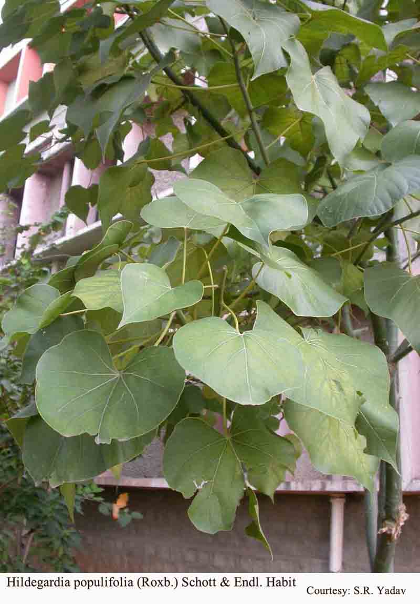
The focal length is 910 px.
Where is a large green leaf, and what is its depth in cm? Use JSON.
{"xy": [105, 389], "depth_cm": 136.2}
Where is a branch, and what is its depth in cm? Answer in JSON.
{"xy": [390, 473], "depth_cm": 173.9}
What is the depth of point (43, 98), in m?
1.82
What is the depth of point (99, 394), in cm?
135.7
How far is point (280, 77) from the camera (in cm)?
170.6
